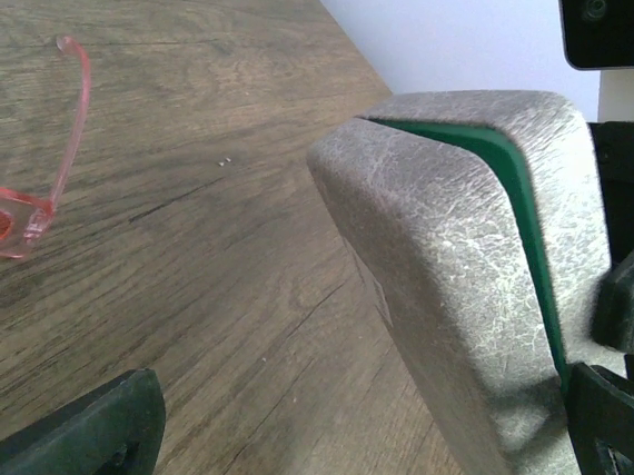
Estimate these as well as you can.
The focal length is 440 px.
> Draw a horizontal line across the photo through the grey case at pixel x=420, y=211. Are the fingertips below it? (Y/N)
Y
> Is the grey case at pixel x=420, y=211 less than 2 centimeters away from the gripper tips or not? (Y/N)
N
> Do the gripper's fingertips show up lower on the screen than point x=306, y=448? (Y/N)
N
